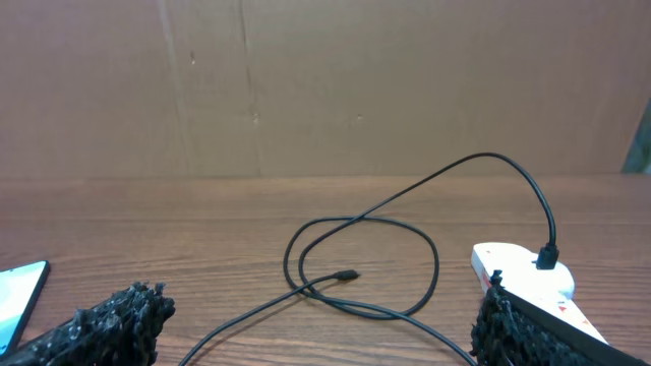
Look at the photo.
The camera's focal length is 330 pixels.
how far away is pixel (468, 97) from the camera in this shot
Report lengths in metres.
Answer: 0.565 metres
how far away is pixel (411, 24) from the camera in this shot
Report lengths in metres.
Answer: 0.528 metres
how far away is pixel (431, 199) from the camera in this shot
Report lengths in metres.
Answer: 0.535 metres
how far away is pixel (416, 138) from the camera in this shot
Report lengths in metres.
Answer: 0.602 metres
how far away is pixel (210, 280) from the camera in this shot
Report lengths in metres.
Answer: 0.386 metres
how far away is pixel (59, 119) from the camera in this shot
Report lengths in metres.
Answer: 0.652 metres
